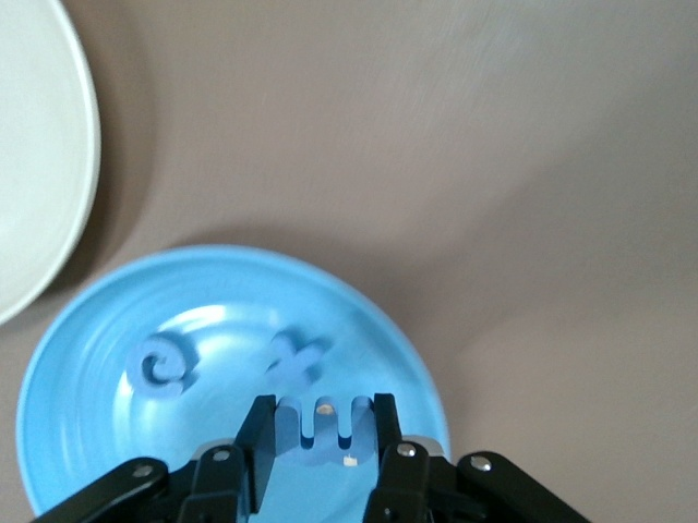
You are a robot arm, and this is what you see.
Tell which is farther away: the surface at column 452, row 369 or the blue letter at pixel column 324, row 427.
The surface at column 452, row 369
Check which of the surface at column 488, row 84 and the blue plate at pixel column 97, row 458 is farther from the camera.
The blue plate at pixel column 97, row 458
